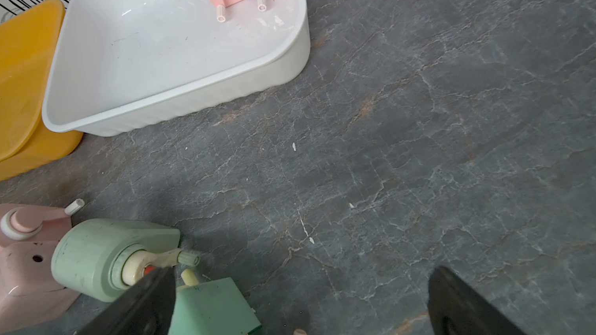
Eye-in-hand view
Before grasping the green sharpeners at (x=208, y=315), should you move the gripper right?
no

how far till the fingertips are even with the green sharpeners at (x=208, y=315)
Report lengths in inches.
roughly 2.1 in

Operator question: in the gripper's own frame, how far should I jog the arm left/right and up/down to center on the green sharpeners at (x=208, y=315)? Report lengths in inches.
left: 2.7 in / down: 4.5 in

